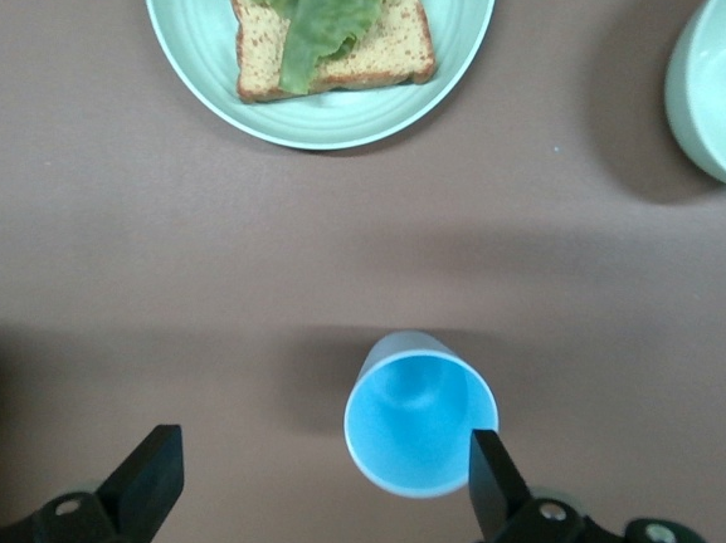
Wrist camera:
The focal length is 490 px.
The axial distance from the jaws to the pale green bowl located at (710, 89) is 14.4 cm.
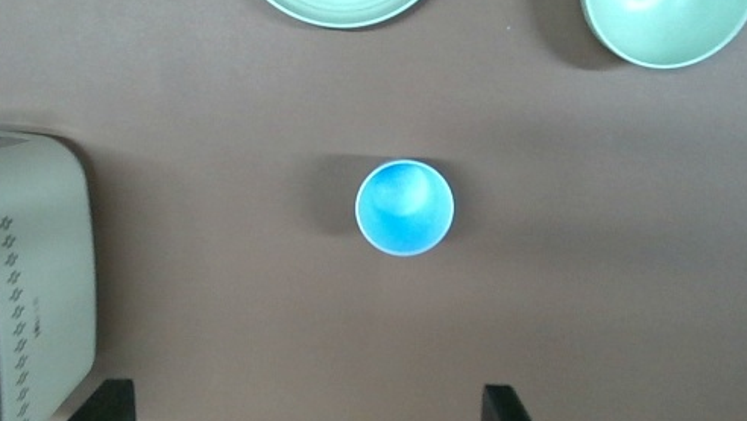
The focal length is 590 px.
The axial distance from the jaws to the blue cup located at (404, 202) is 38.0 cm.
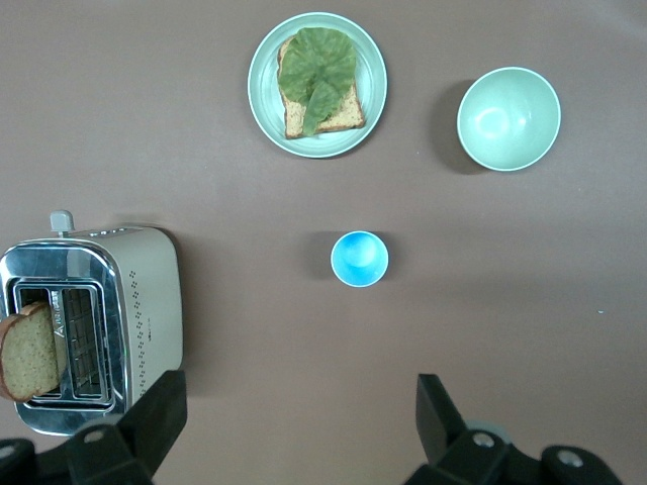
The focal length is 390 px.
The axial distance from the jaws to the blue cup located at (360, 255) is 44.2 cm.
